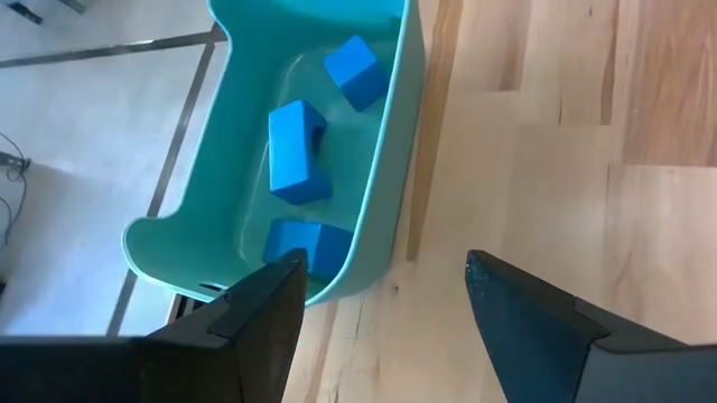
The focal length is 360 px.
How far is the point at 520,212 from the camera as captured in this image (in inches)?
7.61

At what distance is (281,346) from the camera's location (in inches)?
3.19

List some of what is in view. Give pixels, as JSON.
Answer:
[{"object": "teal bin", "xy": [388, 168]}]

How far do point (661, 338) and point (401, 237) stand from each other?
0.158 m

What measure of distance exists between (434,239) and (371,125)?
0.088 metres

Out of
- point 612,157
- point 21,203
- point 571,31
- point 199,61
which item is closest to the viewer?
point 612,157

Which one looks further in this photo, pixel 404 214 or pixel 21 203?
pixel 21 203

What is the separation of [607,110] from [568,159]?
3.3cm

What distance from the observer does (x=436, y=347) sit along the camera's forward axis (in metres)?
0.191

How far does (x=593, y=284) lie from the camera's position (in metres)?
0.170

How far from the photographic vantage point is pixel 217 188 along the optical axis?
247 mm

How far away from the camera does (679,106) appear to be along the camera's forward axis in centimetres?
17.7

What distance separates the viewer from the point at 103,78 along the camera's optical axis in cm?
208.2

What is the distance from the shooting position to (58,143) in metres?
2.074

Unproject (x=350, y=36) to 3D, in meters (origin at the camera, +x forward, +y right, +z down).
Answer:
(0.260, -0.008, -0.121)

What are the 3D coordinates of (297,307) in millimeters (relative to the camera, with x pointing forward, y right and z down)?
(92, -16, 26)

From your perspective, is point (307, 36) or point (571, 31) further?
point (307, 36)

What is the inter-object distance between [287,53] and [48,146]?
256.8cm
